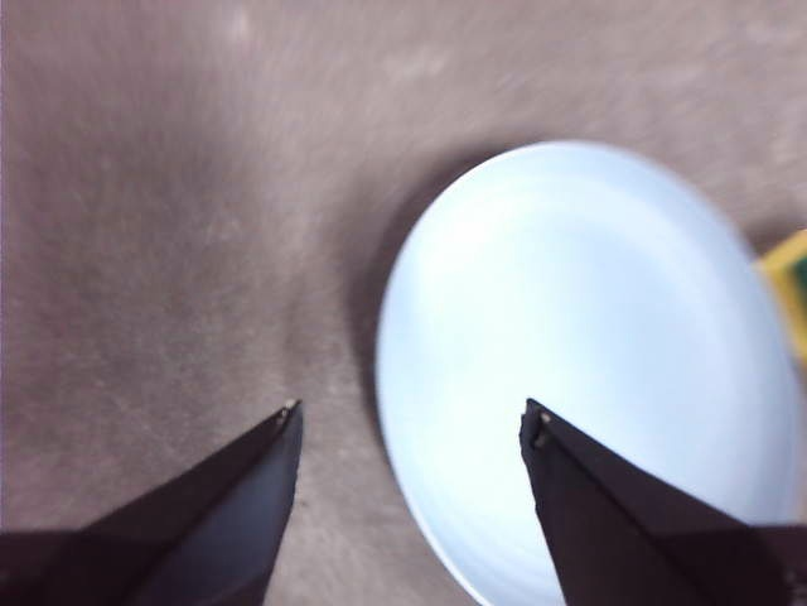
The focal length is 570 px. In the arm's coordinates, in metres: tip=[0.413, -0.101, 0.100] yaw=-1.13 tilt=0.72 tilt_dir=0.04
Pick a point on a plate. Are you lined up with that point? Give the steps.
Plate: at (581, 368)
Spot straight below the gripper: (336, 442)
Gap right in the image: about 0.107 m
Gap up in the image: about 0.033 m
Image right, in the arm's axes = (cos(yaw), sin(yaw)) = (cos(-1.13), sin(-1.13)) = (0.427, -0.904)
Image up, in the arm's axes = (-sin(yaw), cos(yaw)) = (0.904, 0.427)
Move = gap right * image right + gap up * image up = 0.107 * (0.427, -0.904) + 0.033 * (0.904, 0.427) = (0.076, -0.083) m
Target = tip + move = (0.413, -0.101) + (0.076, -0.083) = (0.489, -0.184) m
Length of the move = sqrt(0.076^2 + (-0.083)^2) = 0.113 m
Lined up (within 0.02 m)? 0.113 >= 0.02, so no
